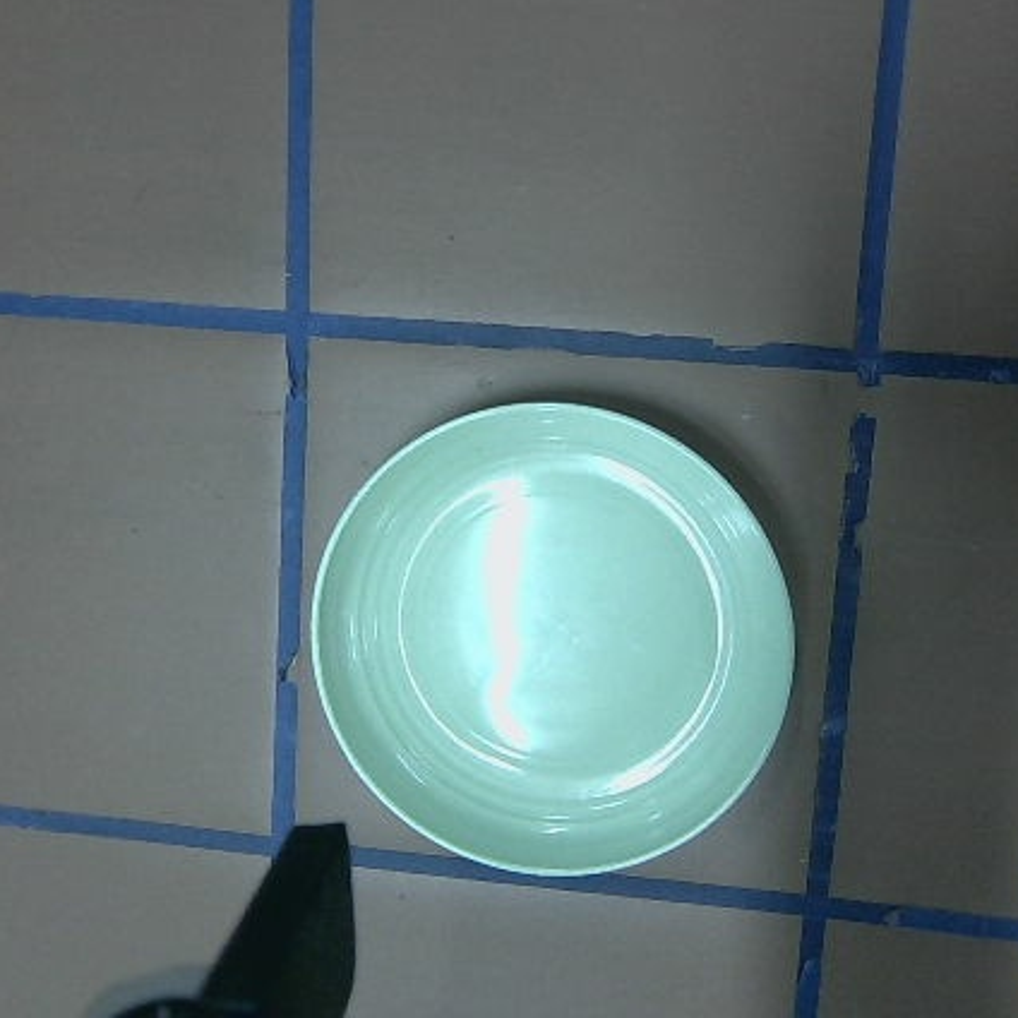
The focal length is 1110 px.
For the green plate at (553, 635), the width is 8 inches.
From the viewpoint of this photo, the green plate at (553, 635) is 19 inches away.
